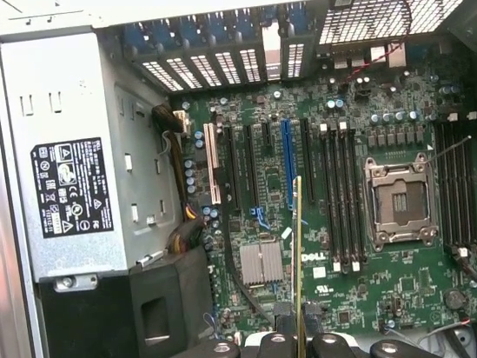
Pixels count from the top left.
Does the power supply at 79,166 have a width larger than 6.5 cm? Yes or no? yes
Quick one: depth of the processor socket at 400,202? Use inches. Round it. about 15 in
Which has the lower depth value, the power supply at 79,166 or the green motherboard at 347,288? the power supply
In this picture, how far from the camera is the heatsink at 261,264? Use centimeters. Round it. about 37 cm
